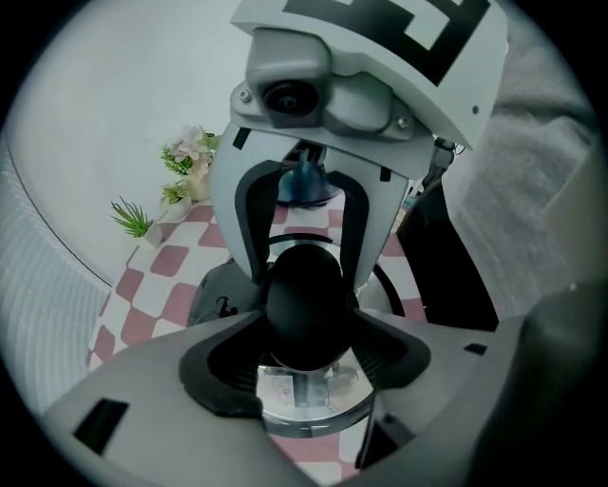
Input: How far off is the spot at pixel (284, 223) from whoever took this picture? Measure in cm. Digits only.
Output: 28.2
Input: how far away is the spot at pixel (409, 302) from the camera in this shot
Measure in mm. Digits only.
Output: 175
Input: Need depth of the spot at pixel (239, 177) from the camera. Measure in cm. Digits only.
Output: 8.7
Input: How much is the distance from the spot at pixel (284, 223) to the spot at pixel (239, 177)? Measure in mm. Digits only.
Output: 195
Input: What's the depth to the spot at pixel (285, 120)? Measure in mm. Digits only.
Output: 63
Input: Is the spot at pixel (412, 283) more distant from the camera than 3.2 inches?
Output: yep
